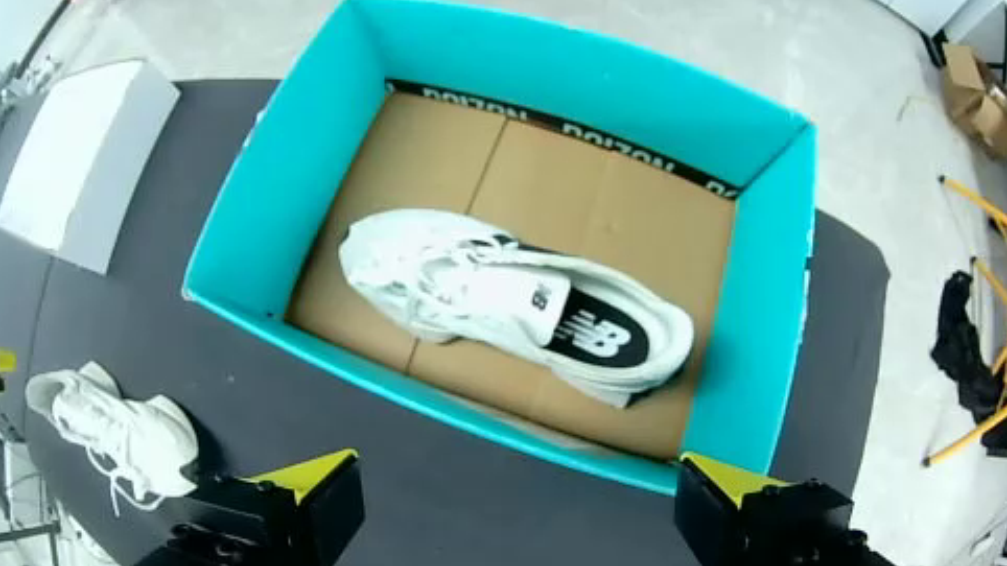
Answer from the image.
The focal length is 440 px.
The shoe at (446, 276) measures 0.073 meters across.
Depth comparison of the shoe at (446, 276) and the shoebox at (598, 147): the farther is the shoebox.
Along the camera's viewing axis, the black insole at (594, 333) is 0.341 meters out.
